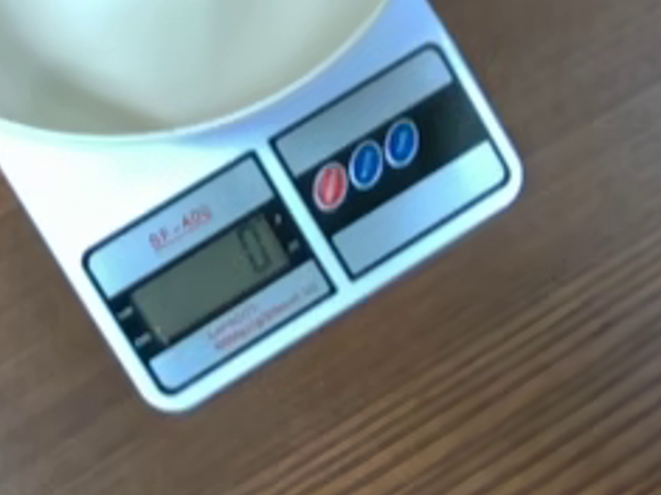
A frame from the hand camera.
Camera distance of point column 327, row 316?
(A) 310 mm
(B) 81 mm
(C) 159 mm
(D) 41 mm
A
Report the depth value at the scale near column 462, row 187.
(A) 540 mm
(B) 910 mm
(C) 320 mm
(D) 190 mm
C
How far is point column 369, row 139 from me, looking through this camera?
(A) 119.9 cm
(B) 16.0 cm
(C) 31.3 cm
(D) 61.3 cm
C
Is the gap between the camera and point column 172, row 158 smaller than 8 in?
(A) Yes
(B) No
B
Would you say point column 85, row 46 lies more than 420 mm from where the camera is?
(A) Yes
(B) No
B
